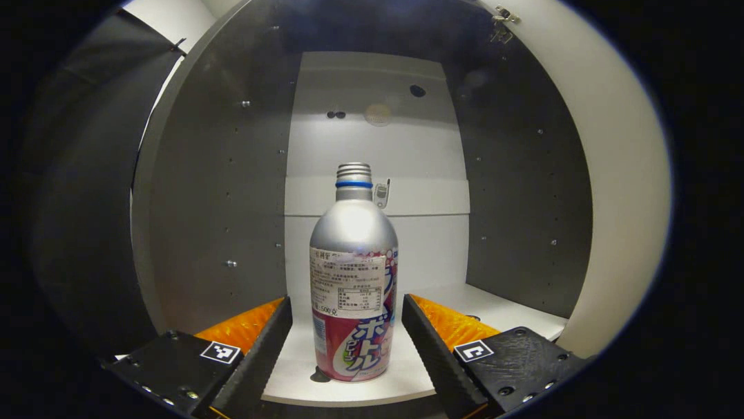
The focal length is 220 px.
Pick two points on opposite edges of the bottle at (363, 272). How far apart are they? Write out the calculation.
Actual size ≈ 5.6 cm
Opposite edges: (309, 272), (397, 272)
Apparent size = 397 − 309 = 88 px
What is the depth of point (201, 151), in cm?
12.3
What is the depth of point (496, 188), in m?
0.30
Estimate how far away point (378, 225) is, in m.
0.14
